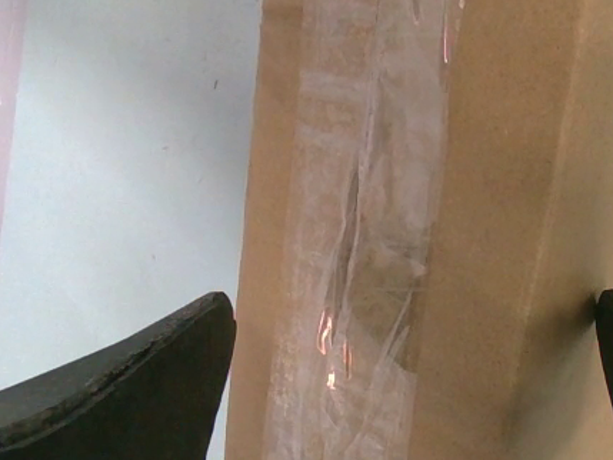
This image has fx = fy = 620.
<question>Depth-wise, which is further back, the surface at (422,416) or the surface at (66,407)?</question>
<answer>surface at (422,416)</answer>
<question>Depth reading at the surface at (303,185)? Measure in m. Just the number.</question>
<answer>0.159</answer>
<question>In this image, is the surface at (552,392) over 0.2 meters away from the camera? True or false?</question>
<answer>false</answer>
<question>How far would I have to move to get from the surface at (303,185) to the surface at (422,416) in a straight line? Measure in m. Just the number.</question>
<answer>0.064</answer>
